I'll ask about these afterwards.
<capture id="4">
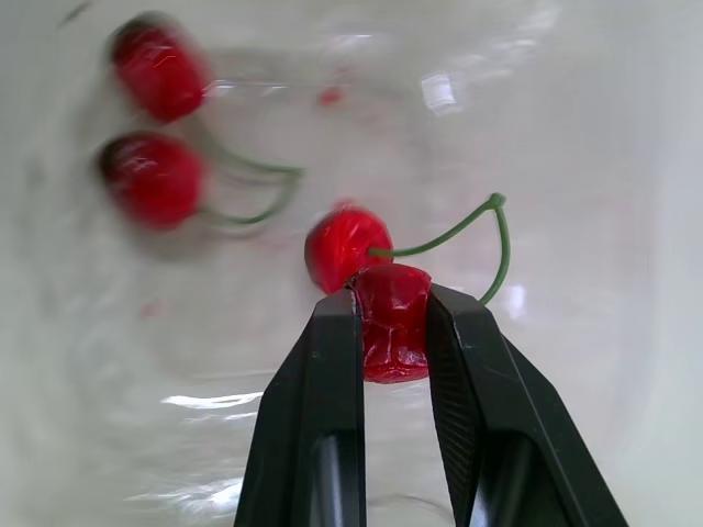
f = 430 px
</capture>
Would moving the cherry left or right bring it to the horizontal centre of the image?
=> right
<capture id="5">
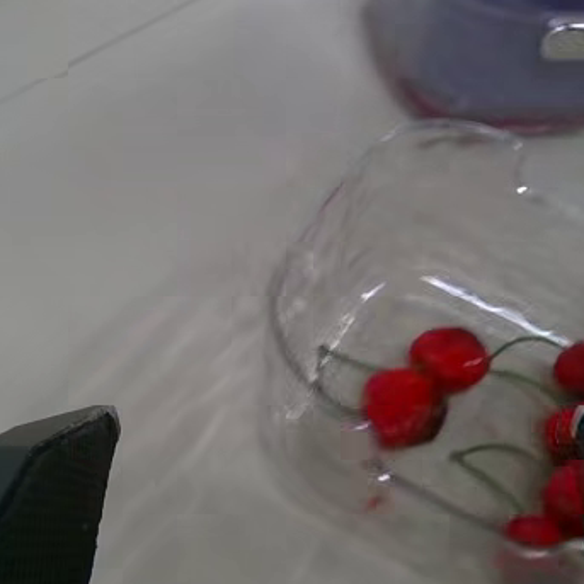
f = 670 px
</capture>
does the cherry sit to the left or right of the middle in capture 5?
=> right
